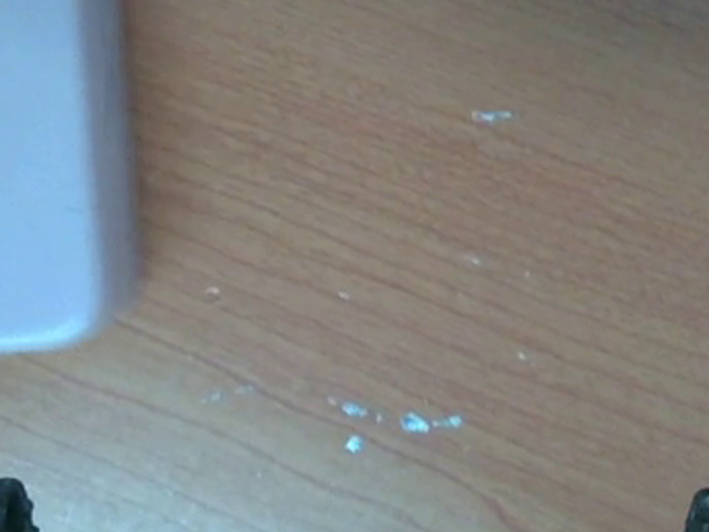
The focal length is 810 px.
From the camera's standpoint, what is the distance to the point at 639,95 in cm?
19.7

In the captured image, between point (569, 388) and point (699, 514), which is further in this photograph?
point (569, 388)

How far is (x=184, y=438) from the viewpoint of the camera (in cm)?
21.3

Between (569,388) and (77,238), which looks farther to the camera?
(569,388)

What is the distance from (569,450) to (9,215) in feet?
0.483

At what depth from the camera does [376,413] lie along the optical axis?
20.9 cm

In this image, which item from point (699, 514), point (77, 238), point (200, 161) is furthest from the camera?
point (200, 161)

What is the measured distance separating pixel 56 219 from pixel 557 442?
5.26 inches

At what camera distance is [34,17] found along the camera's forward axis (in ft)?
0.568

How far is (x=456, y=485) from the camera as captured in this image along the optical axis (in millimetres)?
210

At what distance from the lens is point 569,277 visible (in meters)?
0.202

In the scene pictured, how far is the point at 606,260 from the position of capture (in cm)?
20.2

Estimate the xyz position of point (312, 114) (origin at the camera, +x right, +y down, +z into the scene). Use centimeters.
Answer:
(-1.1, -3.8, 20.2)

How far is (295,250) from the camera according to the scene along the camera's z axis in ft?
0.675

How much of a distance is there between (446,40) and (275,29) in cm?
4.3

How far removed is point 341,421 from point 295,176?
0.064m

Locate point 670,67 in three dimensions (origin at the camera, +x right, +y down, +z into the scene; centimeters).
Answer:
(7.7, -4.9, 19.5)

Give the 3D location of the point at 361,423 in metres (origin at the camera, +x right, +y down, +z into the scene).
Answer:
(0.002, 0.041, 0.210)

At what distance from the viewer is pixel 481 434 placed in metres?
0.208

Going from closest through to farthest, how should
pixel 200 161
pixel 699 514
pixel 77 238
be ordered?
pixel 699 514 → pixel 77 238 → pixel 200 161

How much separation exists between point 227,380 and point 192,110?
7.0 cm

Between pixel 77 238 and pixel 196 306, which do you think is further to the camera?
pixel 196 306

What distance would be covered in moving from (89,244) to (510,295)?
10.2 cm
